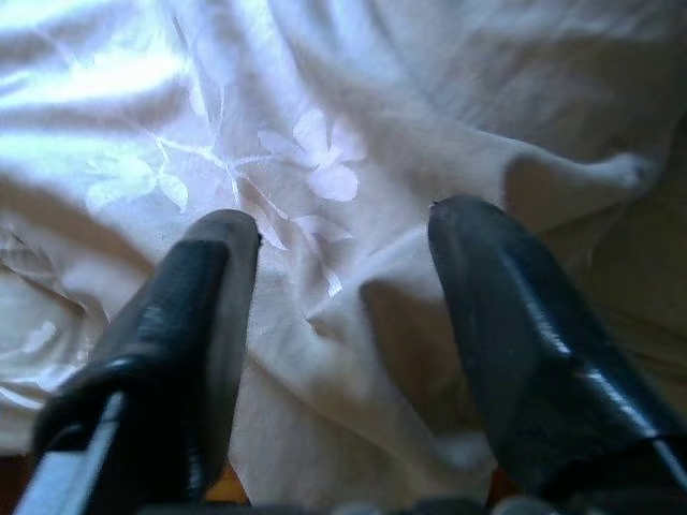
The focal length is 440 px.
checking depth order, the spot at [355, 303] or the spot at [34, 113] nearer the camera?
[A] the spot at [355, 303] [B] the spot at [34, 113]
[A] the spot at [355, 303]

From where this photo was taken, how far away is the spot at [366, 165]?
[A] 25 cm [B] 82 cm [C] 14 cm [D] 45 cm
[C] 14 cm

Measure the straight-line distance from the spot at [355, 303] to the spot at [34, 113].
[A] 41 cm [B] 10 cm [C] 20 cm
[C] 20 cm

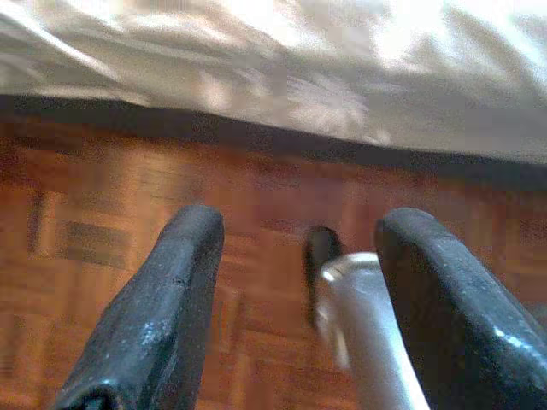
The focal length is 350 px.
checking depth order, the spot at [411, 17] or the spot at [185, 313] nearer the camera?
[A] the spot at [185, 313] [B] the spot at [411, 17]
[A] the spot at [185, 313]

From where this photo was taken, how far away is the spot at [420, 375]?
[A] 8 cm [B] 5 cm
[A] 8 cm

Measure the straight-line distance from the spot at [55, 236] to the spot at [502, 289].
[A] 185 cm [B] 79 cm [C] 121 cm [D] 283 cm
[B] 79 cm

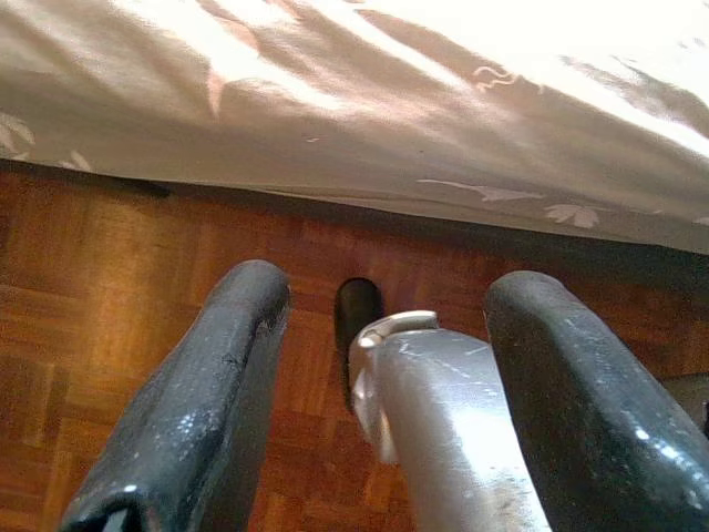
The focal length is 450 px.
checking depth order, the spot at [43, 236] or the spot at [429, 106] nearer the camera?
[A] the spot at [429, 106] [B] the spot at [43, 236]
[A] the spot at [429, 106]

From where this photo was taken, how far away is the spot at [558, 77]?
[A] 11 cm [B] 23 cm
[B] 23 cm

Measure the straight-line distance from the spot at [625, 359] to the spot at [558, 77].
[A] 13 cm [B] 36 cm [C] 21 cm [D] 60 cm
[C] 21 cm

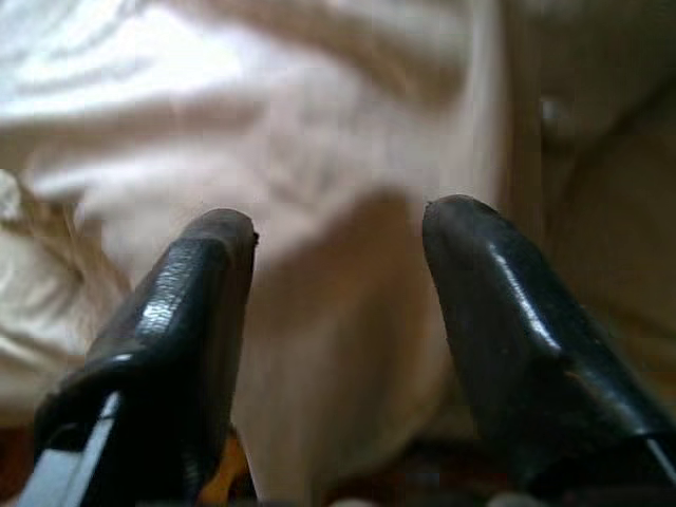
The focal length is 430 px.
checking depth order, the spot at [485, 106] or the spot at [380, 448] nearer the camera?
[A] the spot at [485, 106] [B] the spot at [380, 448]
[A] the spot at [485, 106]

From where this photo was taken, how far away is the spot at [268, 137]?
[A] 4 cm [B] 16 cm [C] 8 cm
[B] 16 cm

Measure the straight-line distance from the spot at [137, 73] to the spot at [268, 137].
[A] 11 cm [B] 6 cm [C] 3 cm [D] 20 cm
[A] 11 cm

